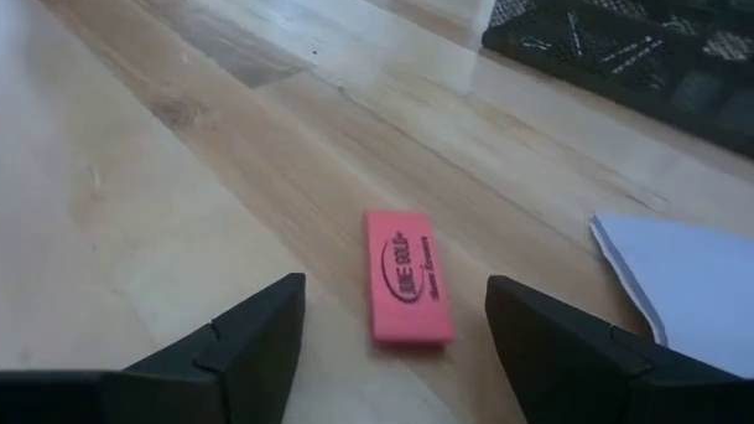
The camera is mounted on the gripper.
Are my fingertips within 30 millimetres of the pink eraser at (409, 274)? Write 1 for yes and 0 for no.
1
